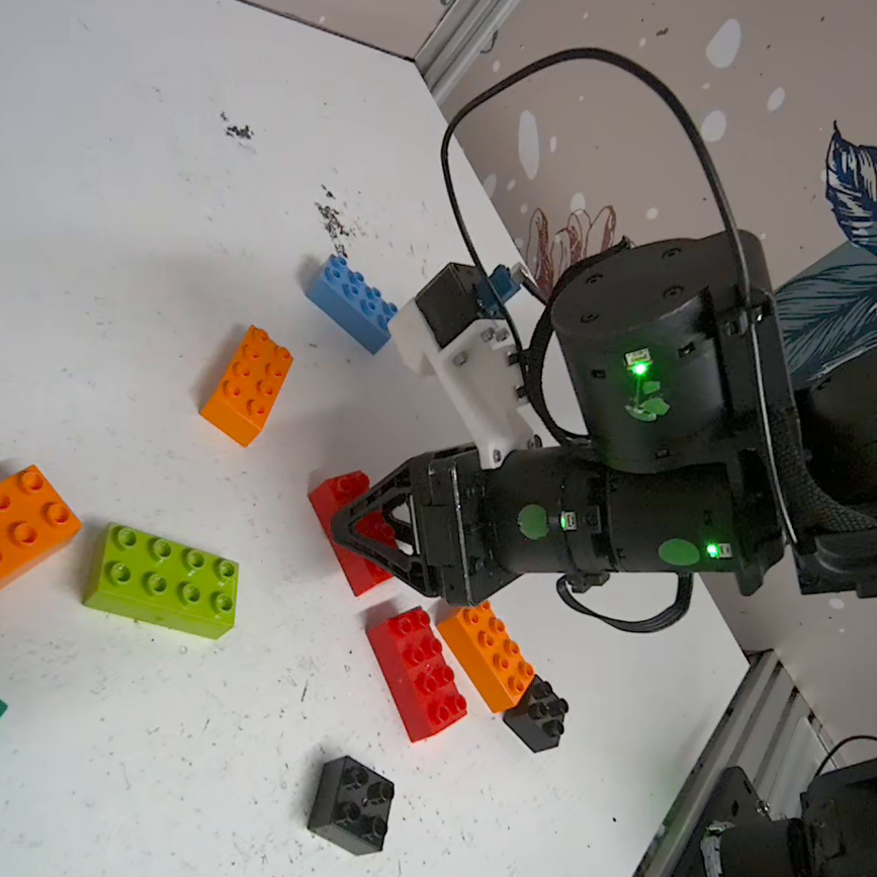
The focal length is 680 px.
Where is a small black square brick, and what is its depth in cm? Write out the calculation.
Position in the image: (351, 798)
Opposite edges: (316, 795), (387, 815)
Size in pixels = √((387 - 316)² + (815 - 795)²) = 74 px
Real size ≈ 3.6 cm
Depth = focal length × real size / size in pixels = 680 × 3.6 / 74 = 33.1 cm
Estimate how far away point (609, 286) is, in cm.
24.1
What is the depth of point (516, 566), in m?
0.326
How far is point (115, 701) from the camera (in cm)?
29.0
